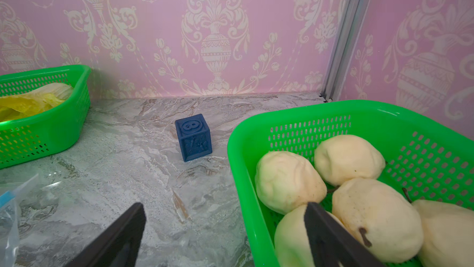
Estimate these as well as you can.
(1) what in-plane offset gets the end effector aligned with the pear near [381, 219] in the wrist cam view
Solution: Right: 14.2 cm / down: 6.7 cm
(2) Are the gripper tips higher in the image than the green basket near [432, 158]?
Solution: No
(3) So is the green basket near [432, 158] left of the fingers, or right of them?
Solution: Right
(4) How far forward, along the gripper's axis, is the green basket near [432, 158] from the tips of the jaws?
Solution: Approx. 11.2 cm
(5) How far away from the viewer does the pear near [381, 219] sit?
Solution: Approx. 16.3 cm
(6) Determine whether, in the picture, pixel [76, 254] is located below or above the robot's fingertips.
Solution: Below
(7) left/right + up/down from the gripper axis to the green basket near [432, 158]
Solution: Right: 25.5 cm / down: 6.0 cm
